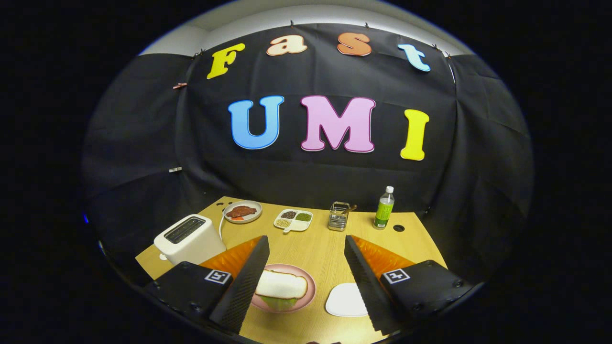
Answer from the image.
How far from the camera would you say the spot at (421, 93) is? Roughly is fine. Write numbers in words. twenty-two inches
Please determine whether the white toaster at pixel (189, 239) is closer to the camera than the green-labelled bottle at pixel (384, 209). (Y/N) Y
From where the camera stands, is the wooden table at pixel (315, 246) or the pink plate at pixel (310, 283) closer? the pink plate
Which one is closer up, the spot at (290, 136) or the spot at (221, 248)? the spot at (221, 248)
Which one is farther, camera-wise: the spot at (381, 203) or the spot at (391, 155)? the spot at (391, 155)
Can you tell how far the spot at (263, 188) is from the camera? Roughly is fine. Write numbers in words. thirty-four inches
